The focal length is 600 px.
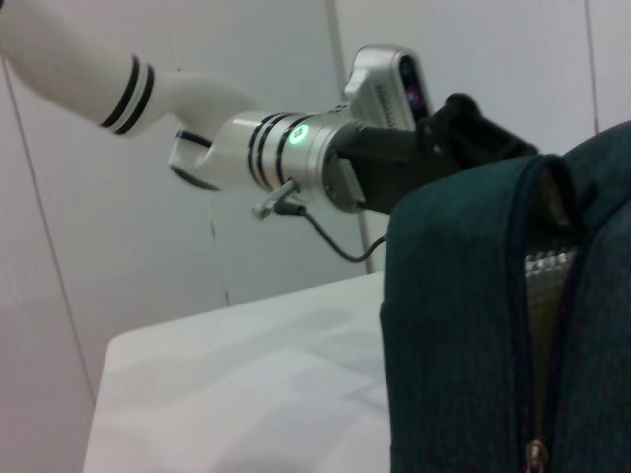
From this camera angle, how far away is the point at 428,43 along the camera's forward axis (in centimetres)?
96.2

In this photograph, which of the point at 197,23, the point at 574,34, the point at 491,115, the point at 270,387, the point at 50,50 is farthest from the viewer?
the point at 197,23

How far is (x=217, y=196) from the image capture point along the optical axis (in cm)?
141.2

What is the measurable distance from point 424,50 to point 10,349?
3.734 feet

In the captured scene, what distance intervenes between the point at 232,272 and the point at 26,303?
1.554ft

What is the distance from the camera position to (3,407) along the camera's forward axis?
1423mm

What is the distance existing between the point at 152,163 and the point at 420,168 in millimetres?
1150

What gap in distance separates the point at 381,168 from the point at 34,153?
3.959 ft

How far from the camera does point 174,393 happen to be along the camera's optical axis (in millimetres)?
510

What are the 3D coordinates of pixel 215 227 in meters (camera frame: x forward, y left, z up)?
(1.429, 0.255, 0.028)

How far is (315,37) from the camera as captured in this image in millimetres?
1341

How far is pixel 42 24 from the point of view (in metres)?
0.393

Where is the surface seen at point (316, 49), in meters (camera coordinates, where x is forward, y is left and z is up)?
(1.347, 0.011, 0.425)

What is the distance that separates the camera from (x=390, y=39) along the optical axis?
1.079 metres

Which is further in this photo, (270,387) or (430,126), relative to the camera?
(270,387)

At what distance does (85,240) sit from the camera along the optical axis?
4.578 feet

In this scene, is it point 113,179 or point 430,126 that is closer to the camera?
point 430,126

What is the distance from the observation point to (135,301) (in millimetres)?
1439

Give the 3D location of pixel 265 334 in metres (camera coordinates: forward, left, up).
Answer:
(0.622, 0.059, -0.100)

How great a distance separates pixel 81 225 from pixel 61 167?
0.138m

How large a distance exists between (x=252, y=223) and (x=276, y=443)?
105.2cm

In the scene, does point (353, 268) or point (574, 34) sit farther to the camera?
point (353, 268)

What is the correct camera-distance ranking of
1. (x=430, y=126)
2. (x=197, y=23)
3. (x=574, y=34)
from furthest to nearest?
(x=197, y=23) → (x=574, y=34) → (x=430, y=126)
